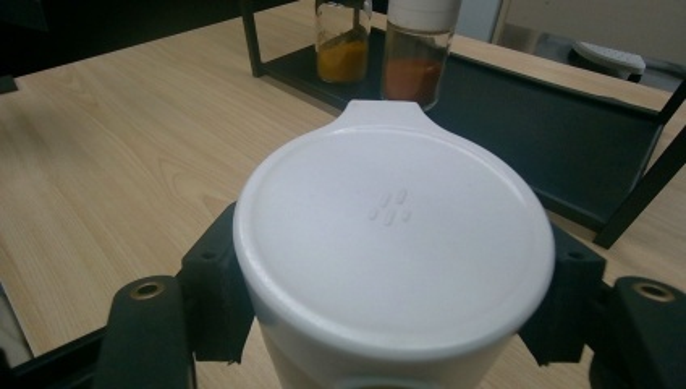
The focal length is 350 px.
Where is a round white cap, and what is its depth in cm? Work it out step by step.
Location: (393, 237)
Edges: (267, 160), (519, 325)
Size in pixels = √((519 − 267)² + (325 − 160)²) = 301 px
Physical size ≈ 6.3 cm
Distance from the camera = focal length × physical size / size in pixels = 350 × 6.3 / 301 = 7.3 cm
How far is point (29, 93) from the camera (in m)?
0.449
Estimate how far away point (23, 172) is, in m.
0.332
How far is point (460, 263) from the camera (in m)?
0.066
